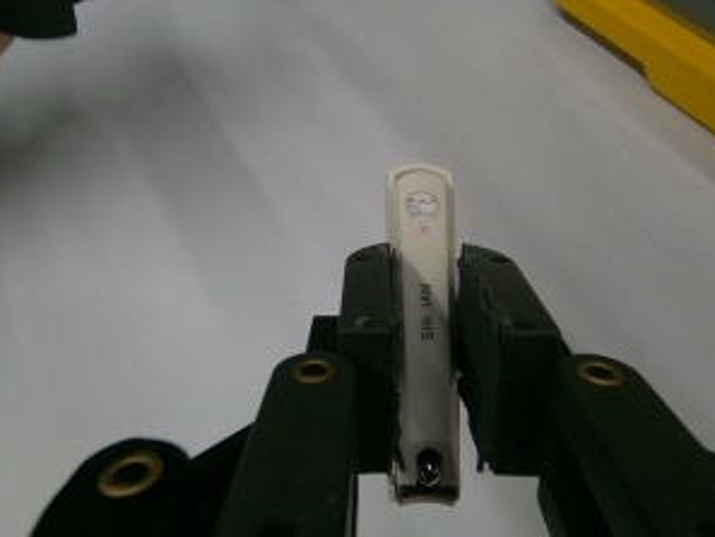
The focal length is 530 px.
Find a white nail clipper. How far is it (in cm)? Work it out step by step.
Pixel: (420, 184)
Edge pixels: (420, 164), (427, 499)
Apparent span = √((427 − 420)² + (499 − 164)²) = 335 px
Real span ≈ 5.6 cm
Distance = focal length × real span ÷ apparent span = 530 × 5.6 ÷ 335 = 8.9 cm
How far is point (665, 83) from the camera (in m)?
0.235
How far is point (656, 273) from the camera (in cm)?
19.8
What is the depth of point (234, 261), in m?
0.225
